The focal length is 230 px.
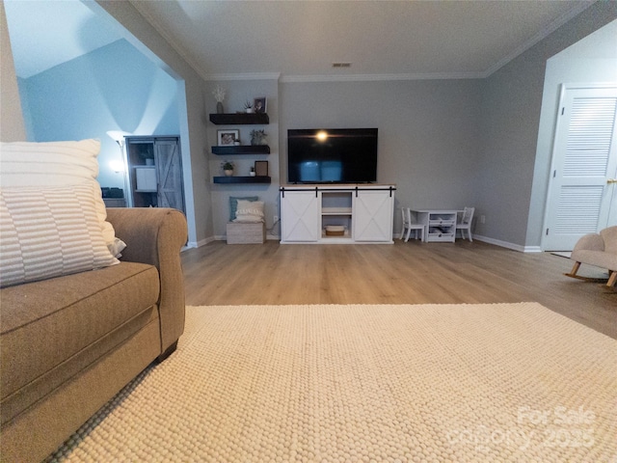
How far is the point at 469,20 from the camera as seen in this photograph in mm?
2576

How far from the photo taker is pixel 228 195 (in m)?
3.95

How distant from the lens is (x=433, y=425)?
709mm

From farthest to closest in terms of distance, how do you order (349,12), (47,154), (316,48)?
(316,48), (349,12), (47,154)

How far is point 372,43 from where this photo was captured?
2967mm

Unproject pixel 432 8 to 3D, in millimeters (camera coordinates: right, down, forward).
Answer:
(1268, -2285, 2393)

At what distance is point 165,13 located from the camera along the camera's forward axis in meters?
2.41

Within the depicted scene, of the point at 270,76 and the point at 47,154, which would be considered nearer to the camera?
the point at 47,154

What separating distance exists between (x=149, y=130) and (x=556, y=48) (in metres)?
5.86

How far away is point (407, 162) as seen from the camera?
155 inches

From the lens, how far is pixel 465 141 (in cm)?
386

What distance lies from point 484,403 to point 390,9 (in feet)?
10.8

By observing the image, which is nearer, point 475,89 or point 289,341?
point 289,341

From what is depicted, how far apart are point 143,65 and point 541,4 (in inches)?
218

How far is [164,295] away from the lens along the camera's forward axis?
946mm

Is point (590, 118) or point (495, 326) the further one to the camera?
point (590, 118)

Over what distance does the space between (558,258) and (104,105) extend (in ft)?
23.6

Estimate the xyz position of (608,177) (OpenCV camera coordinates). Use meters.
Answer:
(3.61, -0.66, 2.81)

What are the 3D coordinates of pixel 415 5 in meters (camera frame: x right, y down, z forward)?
(1.07, -2.28, 2.35)

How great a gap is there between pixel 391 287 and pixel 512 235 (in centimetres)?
254

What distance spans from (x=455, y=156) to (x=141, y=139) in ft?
17.5

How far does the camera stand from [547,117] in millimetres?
2789

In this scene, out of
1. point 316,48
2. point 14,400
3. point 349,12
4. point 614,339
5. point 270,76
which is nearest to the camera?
point 14,400
